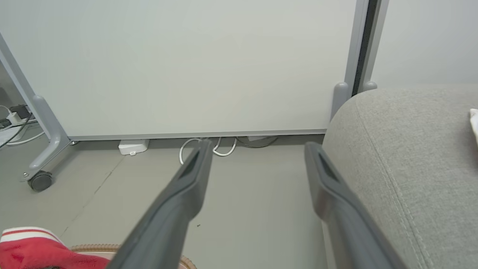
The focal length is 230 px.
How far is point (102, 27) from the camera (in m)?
0.60
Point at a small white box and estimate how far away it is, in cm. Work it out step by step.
Position in the image: (131, 146)
Edges: (118, 148), (147, 147)
Apparent size = √((147 − 118)² + (148 − 147)²) = 29 px
Actual size ≈ 9.9 cm
Depth = focal length × actual size / apparent size = 230 × 9.9 / 29 = 78.5 cm
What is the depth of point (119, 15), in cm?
57.9
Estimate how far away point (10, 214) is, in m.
0.65
